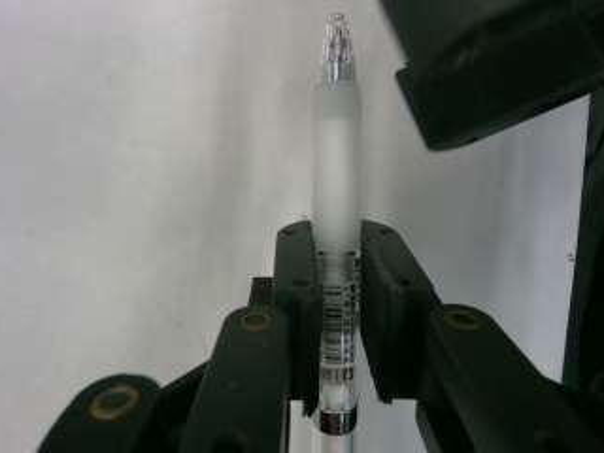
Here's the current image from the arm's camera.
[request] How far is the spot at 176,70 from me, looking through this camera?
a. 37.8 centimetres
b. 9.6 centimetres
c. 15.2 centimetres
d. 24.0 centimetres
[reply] c. 15.2 centimetres
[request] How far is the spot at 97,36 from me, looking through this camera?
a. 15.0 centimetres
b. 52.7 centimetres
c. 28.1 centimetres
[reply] a. 15.0 centimetres
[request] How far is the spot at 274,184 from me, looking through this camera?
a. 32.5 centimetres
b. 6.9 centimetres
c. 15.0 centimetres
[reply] c. 15.0 centimetres
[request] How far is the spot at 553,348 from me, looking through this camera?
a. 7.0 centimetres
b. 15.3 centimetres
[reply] b. 15.3 centimetres
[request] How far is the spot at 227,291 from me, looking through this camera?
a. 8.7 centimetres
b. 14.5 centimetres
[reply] b. 14.5 centimetres
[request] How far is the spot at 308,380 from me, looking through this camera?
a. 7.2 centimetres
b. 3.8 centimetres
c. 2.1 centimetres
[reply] a. 7.2 centimetres
